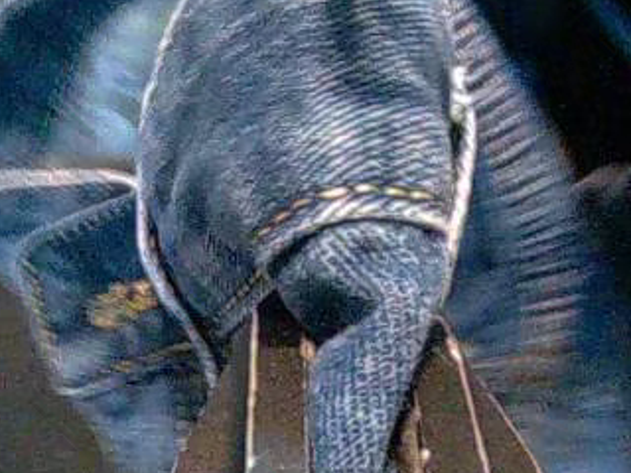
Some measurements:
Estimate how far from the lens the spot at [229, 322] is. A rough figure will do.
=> Its depth is about 10 cm.
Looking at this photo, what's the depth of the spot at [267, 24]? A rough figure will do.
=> 10 cm or so.
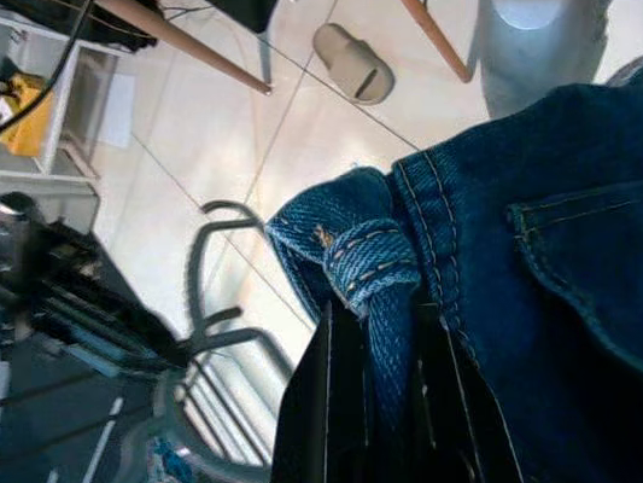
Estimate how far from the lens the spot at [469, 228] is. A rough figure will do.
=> Its depth is about 13 cm.
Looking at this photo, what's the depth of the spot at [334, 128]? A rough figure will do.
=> 113 cm or so.
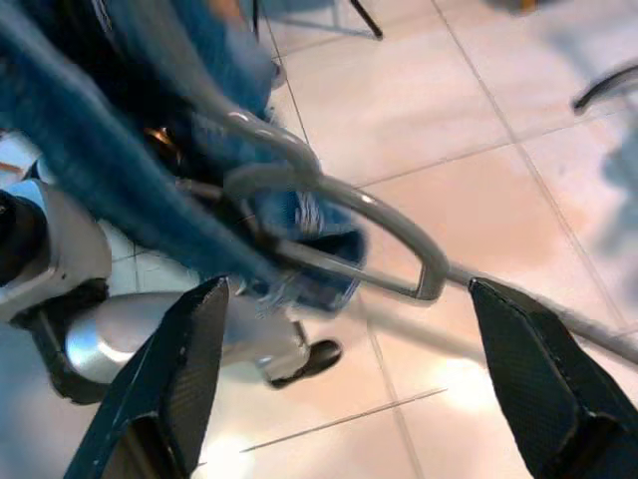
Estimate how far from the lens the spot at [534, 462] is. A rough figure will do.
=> Its depth is about 8 cm.
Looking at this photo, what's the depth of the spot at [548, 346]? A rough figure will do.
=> 8 cm or so.
